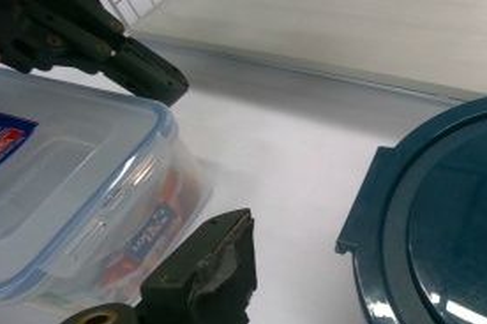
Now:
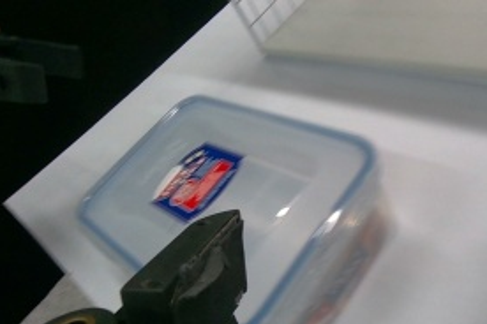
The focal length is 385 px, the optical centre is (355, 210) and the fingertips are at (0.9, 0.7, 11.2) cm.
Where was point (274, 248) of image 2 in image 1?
[56, 205]
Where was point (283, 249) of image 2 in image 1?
[65, 205]
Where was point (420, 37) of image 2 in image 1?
[287, 32]
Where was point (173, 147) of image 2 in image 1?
out of view
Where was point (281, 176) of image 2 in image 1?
[69, 144]
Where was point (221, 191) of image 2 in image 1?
[7, 157]
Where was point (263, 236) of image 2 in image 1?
[46, 195]
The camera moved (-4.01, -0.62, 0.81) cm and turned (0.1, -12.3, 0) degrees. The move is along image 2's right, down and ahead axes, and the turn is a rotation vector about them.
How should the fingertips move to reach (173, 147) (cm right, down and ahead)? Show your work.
In image 1: out of view, so can't triangulate
Estimated depth ≈ 25.8 cm
Right of the camera = (x - centre x) × depth / focal length = (173 - 355) × 25.8 / 385 = -12.2 cm
Down from the camera = (y - centre y) × depth / focal length = (147 - 210) × 25.8 / 385 = -4.2 cm
From the fingertips = (right, down, depth) - fingertips = (-12.2, -4.2, 25.8) - (0.9, 0.7, 11.2) = (-13.1, -4.9, 14.6) cm
Between the fingers? no
